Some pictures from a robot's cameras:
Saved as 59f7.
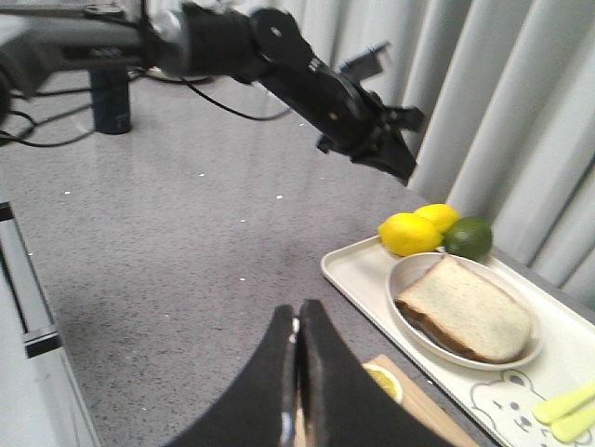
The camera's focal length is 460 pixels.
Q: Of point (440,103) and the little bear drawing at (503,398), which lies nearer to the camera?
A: little bear drawing at (503,398)
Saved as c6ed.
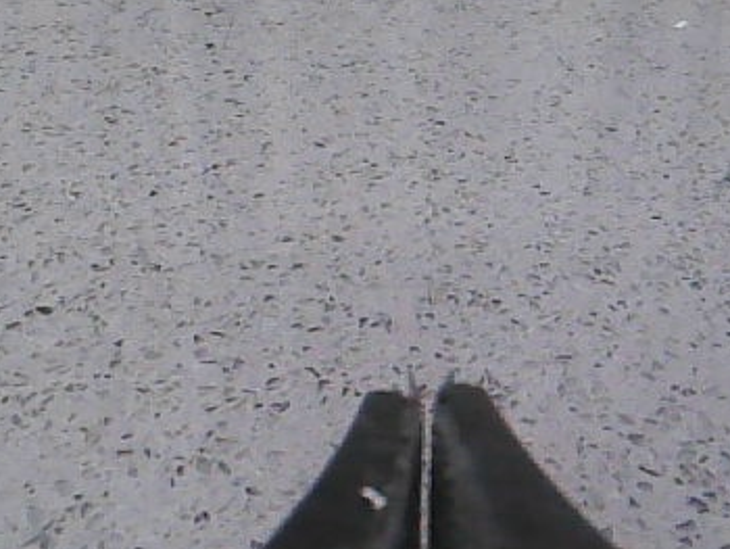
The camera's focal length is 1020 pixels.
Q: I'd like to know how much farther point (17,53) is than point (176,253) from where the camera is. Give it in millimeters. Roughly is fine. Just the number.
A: 73
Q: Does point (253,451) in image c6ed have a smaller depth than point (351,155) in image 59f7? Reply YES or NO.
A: YES
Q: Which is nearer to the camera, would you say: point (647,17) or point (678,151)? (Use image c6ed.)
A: point (678,151)
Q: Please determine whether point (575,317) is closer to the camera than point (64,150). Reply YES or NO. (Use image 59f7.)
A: YES
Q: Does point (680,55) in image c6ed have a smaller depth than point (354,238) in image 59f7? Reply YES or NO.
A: YES
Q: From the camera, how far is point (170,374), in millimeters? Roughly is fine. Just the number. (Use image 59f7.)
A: 469
